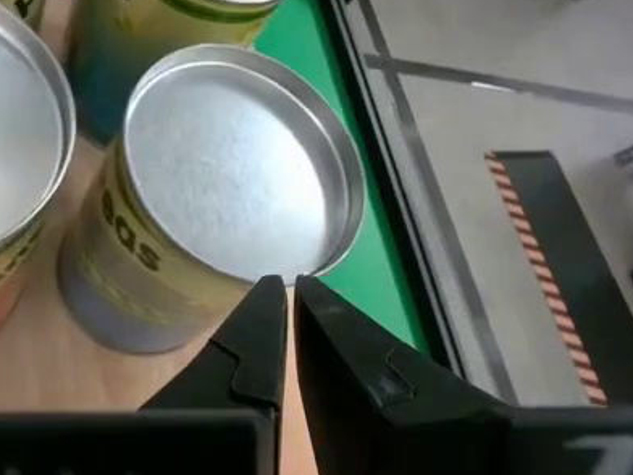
The z-distance from the camera to point (525, 269) is 2.0 m.
Point (391, 105) appears at a camera distance of 1.9 m.
The camera sees point (601, 369) at a depth of 2.0 m.
The depth at point (443, 26) is 2.3 m.
The vector from point (525, 269) to point (543, 78) has a length of 1.2 m.
Point (440, 118) has a depth from the camera of 2.1 m.
